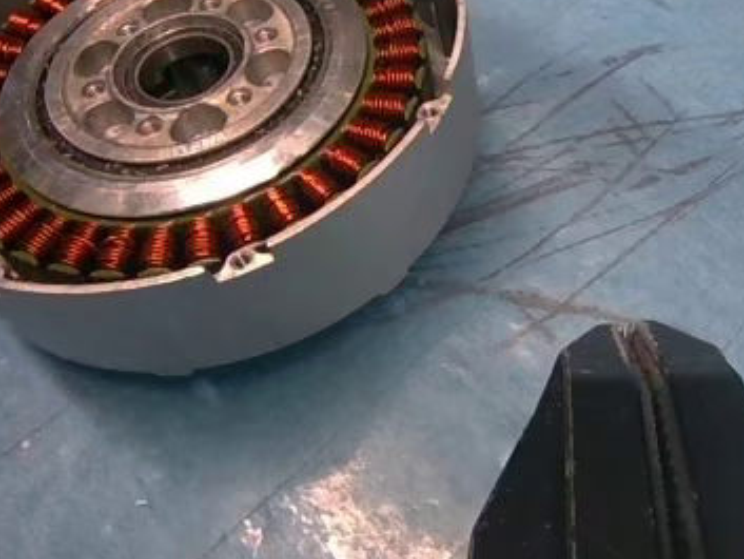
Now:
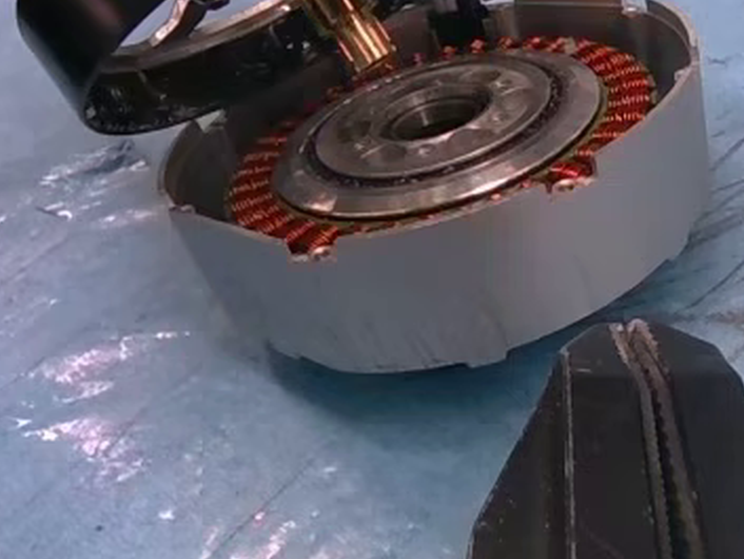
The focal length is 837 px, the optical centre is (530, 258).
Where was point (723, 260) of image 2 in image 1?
[530, 230]
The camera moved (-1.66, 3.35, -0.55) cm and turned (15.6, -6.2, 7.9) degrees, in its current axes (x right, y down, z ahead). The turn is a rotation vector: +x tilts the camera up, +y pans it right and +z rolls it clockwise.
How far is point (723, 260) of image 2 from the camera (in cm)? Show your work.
Same point in image 1: (530, 230)
Lens distortion: small
Without the rotation = (530, 230) rotated by (-15.6, 6.2, -7.9) degrees = (635, 456)
Disparity in y = 456 - 260 = 196 px
Pixels from centre = 456 - 258 = 198 px
Depth = (focal length * move down - pixels from centre * move ahead) / disparity = (837 * 3.35 - 198 * (-0.55)) / 196 = (2803.95 - (-108.9)) / 196 = 2912.85 / 196 = 14.9 cm
